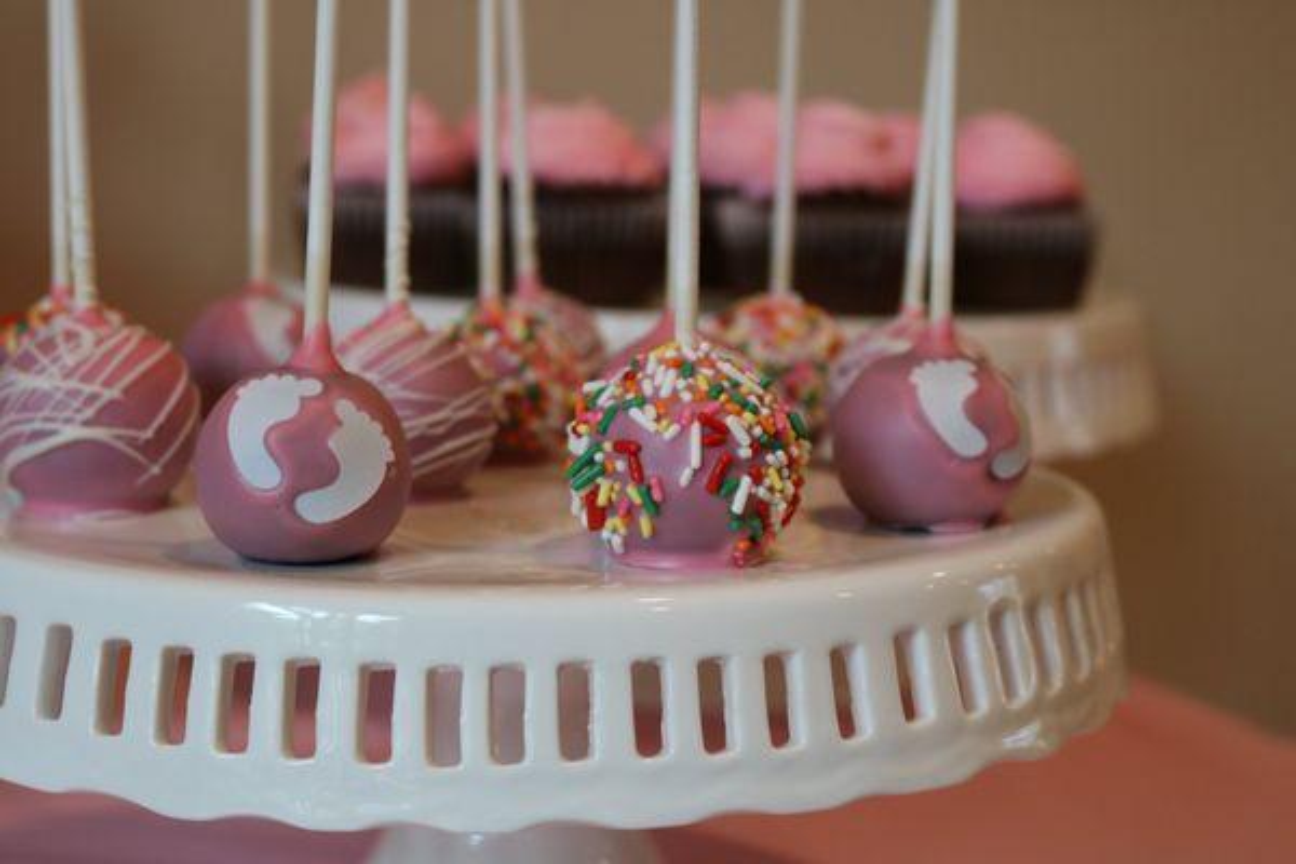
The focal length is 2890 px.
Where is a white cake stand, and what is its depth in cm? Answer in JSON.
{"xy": [1040, 353], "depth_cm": 86.7}
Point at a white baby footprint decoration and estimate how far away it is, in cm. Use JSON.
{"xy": [353, 467], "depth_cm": 56.8}
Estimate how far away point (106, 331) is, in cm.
60.6
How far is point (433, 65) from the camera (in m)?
1.096
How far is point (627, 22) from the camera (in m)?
1.130
